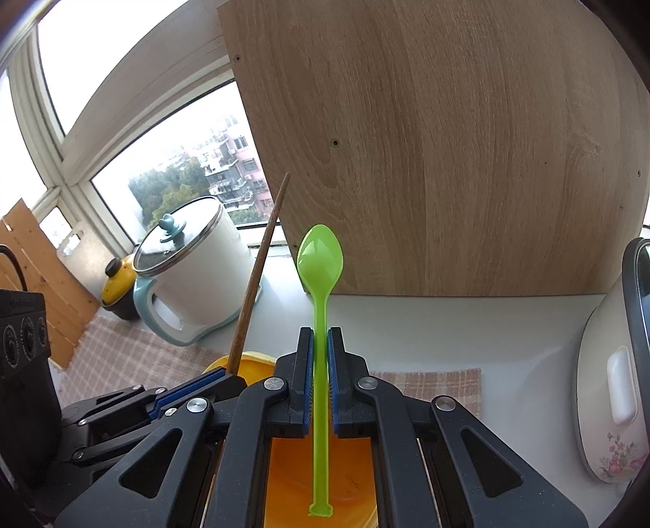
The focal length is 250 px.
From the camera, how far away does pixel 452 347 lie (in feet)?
0.84

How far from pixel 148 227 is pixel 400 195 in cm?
67.9

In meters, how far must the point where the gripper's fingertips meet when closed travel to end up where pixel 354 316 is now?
0.20

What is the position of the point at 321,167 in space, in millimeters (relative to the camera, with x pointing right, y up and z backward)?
(1, 106, -245)

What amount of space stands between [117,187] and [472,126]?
774mm

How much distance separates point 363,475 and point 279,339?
0.21 metres

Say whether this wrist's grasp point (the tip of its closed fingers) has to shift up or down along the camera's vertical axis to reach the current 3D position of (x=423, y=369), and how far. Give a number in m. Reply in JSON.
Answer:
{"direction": "down", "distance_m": 0.076}

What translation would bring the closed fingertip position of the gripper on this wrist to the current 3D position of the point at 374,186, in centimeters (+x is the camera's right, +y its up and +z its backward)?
(5.4, 12.2, -11.2)

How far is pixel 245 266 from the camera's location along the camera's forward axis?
36.7cm

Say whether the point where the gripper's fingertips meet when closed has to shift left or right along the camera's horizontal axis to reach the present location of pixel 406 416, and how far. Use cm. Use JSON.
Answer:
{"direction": "right", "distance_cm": 2.4}

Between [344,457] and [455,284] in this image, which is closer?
[344,457]

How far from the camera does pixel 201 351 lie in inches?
13.59

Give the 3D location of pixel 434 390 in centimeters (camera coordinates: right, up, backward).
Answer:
(12.2, -12.9, -22.7)

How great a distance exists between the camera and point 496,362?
8.81 inches

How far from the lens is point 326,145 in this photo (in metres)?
0.23

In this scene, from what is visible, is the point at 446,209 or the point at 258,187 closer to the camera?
the point at 446,209

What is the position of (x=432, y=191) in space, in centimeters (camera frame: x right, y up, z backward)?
(11.3, 7.9, -22.5)

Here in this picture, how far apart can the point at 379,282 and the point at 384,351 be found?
0.296ft

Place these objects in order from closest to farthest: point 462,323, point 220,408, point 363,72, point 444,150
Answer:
point 220,408, point 363,72, point 444,150, point 462,323

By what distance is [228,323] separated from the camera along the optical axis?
37.3cm

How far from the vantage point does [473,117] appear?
16.4 cm

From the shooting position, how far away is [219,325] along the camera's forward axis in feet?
1.18

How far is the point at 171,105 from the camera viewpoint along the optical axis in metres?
0.28

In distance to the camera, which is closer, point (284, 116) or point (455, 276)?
point (284, 116)

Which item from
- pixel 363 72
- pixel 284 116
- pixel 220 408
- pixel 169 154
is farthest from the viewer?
pixel 169 154

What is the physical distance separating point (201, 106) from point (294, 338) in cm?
39.8

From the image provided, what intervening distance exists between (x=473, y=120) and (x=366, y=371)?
0.23 meters
